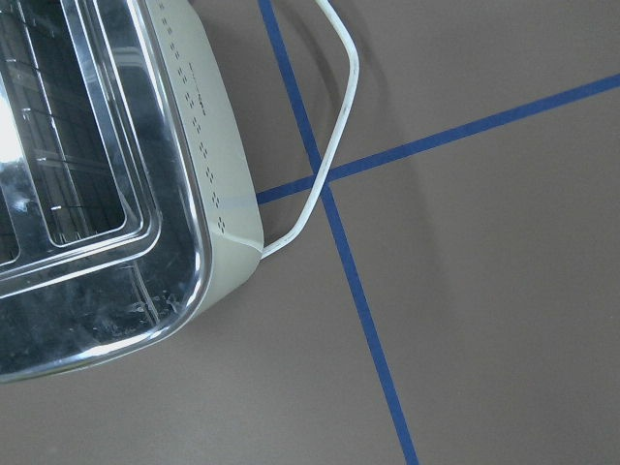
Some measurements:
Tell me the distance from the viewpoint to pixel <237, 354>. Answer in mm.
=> Approx. 393 mm
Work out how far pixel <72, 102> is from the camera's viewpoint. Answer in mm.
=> Approx. 269 mm
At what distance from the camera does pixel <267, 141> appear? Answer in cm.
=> Approx. 38.2 cm
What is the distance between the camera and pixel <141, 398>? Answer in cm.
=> Approx. 40.0 cm
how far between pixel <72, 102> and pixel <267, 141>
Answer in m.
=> Approx. 0.156 m
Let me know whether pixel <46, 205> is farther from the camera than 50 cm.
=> No
